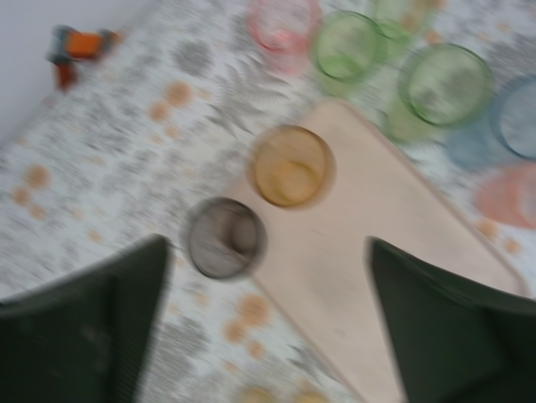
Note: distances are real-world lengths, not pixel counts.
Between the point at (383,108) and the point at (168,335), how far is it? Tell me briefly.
roughly 45.2 cm

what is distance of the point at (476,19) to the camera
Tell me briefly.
The point at (476,19) sits about 45.4 cm away.

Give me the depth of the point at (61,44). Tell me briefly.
About 48.2 cm.

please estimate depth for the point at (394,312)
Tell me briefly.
Roughly 11.5 cm from the viewpoint.

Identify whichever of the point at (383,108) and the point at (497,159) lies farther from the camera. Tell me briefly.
That would be the point at (383,108).

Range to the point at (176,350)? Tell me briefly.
47.8 cm.

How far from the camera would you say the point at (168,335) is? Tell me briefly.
It's 48.1 cm away.

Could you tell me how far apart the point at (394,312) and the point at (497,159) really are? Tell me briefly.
roughly 31.4 cm

